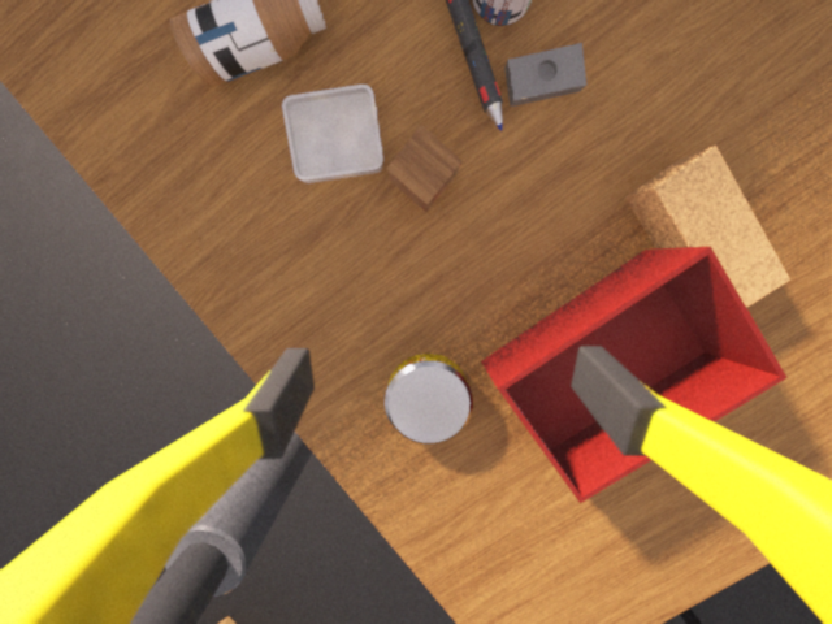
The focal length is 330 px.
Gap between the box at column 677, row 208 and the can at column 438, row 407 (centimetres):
22.4
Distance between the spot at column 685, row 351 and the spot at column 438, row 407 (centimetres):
25.9
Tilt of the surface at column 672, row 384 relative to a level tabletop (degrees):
90
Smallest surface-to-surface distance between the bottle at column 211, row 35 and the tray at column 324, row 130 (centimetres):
2.7
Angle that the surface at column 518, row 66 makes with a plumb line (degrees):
90
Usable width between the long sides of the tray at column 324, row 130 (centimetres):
6.7
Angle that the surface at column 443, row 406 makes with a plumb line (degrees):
90
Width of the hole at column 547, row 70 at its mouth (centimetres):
1.7
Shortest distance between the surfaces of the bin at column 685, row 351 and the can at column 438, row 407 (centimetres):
2.1
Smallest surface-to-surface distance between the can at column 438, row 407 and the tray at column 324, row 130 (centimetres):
18.2
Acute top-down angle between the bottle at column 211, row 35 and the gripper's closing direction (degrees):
18
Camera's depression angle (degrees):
81
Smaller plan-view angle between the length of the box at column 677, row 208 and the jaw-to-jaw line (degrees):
54
